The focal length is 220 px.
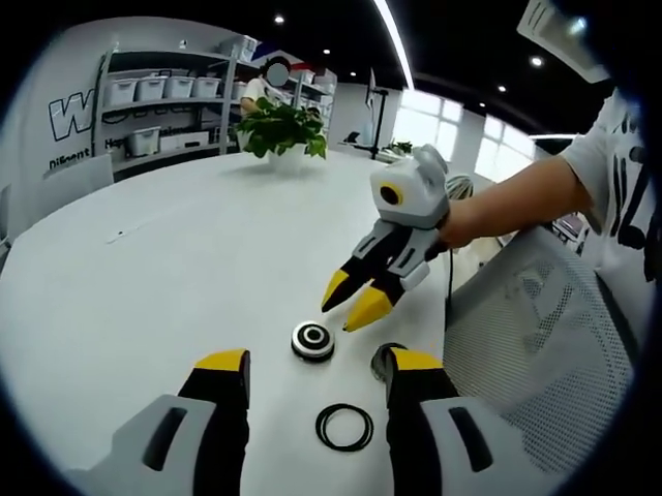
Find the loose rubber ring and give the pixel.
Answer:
[345,426]

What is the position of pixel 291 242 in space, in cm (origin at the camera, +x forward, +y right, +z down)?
(37.6, -6.2, -1.7)

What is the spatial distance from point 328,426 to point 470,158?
581.1cm

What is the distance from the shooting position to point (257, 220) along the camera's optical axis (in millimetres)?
430

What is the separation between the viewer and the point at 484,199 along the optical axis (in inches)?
8.99

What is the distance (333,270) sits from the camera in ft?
1.07

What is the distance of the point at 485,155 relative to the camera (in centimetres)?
390.6

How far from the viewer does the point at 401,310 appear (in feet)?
0.89

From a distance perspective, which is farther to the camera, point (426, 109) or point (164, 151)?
point (426, 109)

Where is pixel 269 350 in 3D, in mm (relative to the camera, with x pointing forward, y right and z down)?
(196, -57, 97)

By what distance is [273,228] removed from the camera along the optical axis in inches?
16.10

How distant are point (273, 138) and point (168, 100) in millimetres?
1646

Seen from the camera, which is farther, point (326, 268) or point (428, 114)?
point (428, 114)

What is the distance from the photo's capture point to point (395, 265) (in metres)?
0.20

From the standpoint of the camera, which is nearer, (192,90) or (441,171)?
(441,171)

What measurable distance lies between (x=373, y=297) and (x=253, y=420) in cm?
15.3

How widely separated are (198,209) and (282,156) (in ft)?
1.43

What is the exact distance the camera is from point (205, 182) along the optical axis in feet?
2.05
